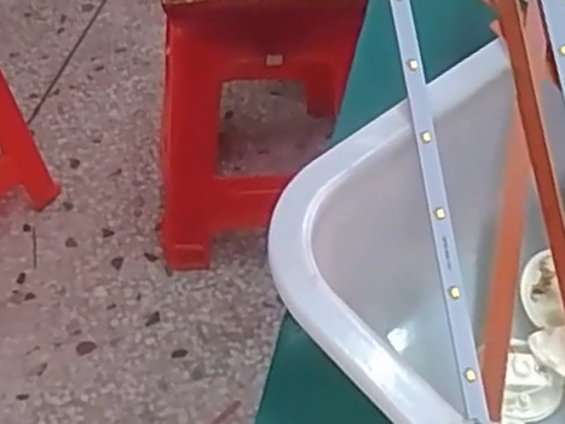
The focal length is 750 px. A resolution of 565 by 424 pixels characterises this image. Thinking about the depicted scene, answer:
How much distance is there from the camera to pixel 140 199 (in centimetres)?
140.1

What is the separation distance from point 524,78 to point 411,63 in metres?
0.057

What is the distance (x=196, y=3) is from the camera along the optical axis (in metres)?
0.949

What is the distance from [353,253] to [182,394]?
863 mm

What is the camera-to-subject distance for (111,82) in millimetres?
1647

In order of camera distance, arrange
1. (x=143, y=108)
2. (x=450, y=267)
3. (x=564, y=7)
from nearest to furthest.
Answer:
(x=450, y=267)
(x=564, y=7)
(x=143, y=108)

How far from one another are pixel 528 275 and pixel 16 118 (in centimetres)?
101.8

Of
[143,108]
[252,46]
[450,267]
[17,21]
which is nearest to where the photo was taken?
[450,267]

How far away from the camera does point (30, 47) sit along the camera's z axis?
5.609ft

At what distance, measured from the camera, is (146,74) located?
5.426 feet

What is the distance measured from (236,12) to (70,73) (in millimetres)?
813

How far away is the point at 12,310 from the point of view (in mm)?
1245

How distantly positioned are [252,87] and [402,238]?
124.7 centimetres

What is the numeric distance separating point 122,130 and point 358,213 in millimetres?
1257

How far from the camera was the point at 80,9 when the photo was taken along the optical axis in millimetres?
1832

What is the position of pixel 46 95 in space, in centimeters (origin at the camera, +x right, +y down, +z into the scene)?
(-51.7, -25.6, 159.8)

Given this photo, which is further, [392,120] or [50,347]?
[50,347]

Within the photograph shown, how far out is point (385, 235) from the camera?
1.188ft

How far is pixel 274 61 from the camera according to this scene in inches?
40.29

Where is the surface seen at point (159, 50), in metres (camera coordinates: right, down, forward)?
(-0.283, -0.371, 1.700)

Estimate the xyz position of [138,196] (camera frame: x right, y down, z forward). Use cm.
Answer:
(-27.2, -2.8, 140.4)

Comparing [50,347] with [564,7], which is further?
[50,347]

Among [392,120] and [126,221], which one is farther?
[126,221]
